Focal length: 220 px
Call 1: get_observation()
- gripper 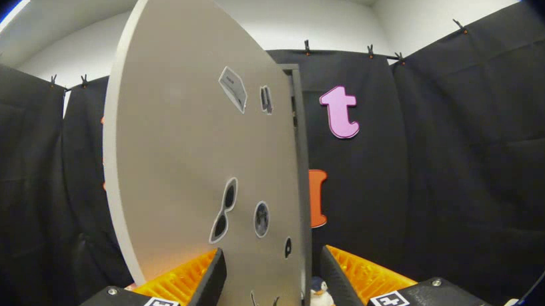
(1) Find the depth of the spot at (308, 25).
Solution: approx. 52.6 inches
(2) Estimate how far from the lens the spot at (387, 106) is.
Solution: approx. 40.3 inches
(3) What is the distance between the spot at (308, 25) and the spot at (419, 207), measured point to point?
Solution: approx. 60.6 inches
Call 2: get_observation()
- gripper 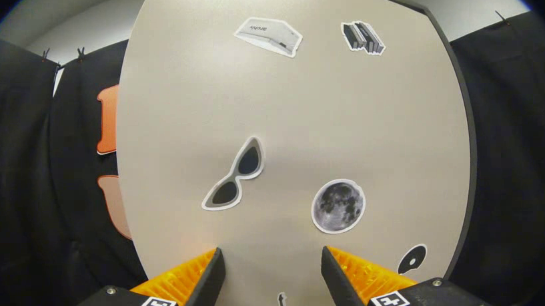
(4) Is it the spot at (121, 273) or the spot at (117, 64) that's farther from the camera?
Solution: the spot at (117, 64)
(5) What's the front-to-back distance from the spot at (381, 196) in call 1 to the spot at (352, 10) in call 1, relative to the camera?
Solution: approx. 16.7 inches
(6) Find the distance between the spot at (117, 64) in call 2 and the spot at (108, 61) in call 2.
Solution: approx. 3.1 inches
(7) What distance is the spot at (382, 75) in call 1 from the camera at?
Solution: approx. 41.5 inches
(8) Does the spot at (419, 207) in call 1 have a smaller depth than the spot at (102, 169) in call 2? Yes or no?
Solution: no
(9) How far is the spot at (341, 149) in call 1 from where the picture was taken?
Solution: approx. 40.4 inches
